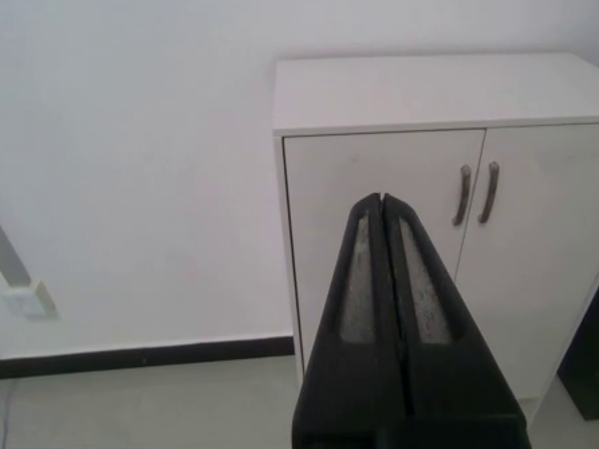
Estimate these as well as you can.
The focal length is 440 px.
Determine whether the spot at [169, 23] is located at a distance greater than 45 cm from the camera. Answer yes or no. yes
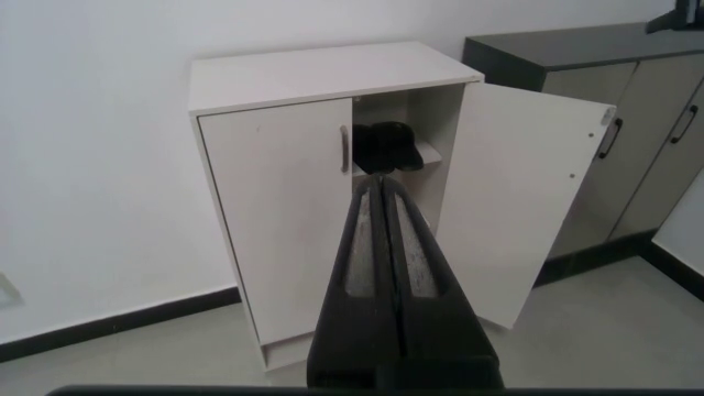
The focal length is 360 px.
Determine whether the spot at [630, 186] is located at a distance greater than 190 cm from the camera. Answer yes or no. no
